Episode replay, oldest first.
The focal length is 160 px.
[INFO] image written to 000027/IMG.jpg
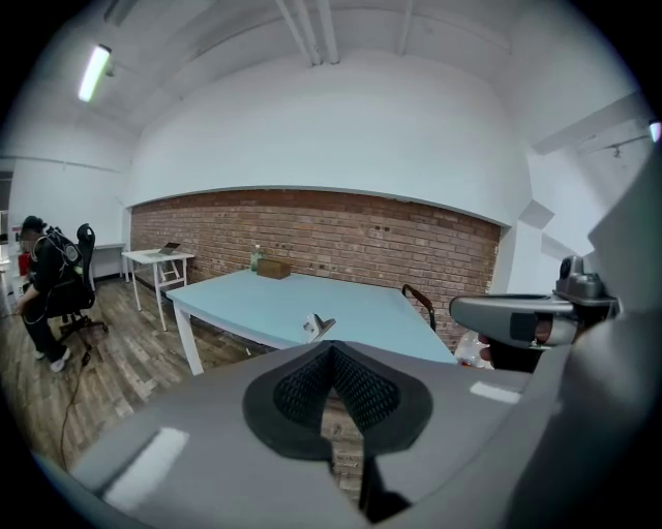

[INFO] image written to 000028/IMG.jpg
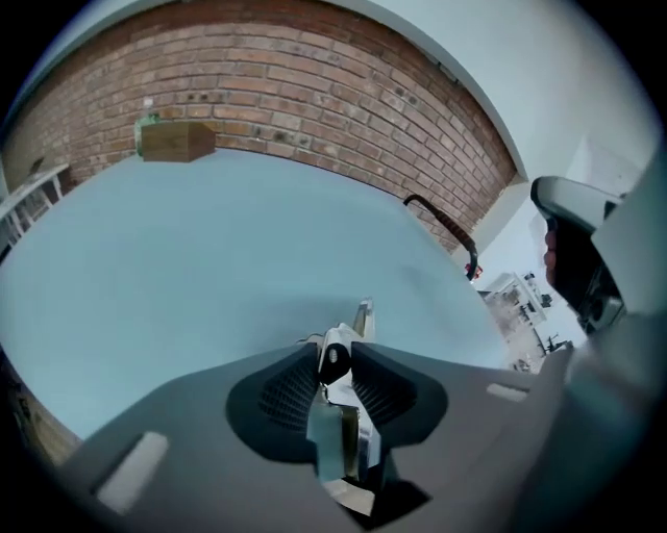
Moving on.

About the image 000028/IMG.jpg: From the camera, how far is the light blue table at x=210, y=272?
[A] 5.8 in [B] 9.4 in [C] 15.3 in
[A] 5.8 in
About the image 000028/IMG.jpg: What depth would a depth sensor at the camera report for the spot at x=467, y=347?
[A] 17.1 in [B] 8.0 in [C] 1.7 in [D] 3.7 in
[B] 8.0 in
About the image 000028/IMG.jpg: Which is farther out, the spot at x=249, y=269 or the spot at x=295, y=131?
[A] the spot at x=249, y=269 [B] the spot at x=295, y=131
[B] the spot at x=295, y=131
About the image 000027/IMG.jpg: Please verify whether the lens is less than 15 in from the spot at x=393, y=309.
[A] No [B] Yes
[A] No
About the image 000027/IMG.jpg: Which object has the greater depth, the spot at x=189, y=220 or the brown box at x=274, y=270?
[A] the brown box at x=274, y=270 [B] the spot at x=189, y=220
[B] the spot at x=189, y=220
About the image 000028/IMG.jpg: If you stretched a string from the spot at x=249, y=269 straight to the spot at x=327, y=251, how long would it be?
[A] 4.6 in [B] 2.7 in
[A] 4.6 in
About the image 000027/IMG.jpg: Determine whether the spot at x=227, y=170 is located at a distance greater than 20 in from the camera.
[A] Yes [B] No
[A] Yes
